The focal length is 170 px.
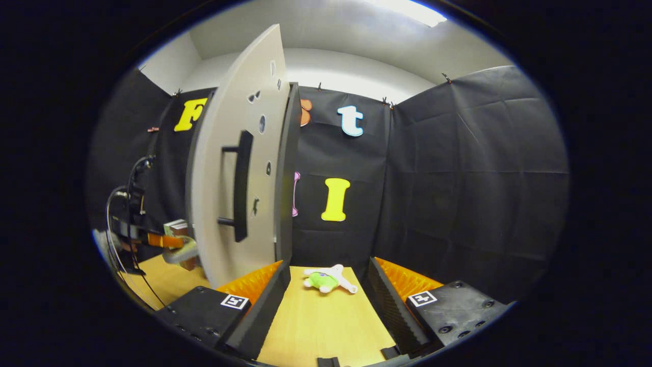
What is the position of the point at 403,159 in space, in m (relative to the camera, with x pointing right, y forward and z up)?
(0.490, 0.948, 0.200)

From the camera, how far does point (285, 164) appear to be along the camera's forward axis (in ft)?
1.584

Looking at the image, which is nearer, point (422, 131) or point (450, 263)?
point (450, 263)

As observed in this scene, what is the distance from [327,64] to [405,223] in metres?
1.517

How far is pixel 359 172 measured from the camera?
105.5 cm

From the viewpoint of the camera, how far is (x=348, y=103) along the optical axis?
1.021 m

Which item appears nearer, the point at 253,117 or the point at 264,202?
the point at 253,117

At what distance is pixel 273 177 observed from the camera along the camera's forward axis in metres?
0.435

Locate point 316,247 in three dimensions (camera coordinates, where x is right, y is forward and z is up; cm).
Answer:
(-6.8, 102.0, -45.2)

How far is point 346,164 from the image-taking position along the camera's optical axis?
3.392 feet

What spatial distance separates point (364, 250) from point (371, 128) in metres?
1.005

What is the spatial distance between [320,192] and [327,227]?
0.261 meters

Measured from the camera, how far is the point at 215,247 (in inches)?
5.68

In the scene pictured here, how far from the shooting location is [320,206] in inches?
39.78

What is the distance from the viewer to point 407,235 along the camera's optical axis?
33.46 inches

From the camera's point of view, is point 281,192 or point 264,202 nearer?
point 264,202

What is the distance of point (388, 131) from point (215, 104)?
1.189 meters

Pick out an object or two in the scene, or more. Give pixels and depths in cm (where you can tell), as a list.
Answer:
- wooden table (316, 326)
- door (219, 214): 16.2 cm
